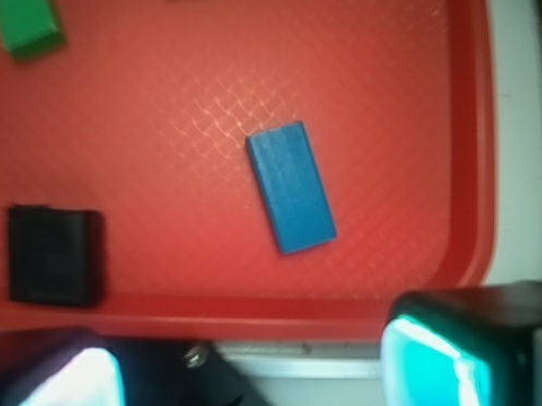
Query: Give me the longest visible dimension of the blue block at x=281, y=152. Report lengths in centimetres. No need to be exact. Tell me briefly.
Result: 6 centimetres end to end.
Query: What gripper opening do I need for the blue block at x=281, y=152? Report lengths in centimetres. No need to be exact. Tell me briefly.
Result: Best guess: 3 centimetres.
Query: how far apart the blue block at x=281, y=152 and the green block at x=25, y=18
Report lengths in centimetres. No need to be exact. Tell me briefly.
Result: Roughly 16 centimetres.
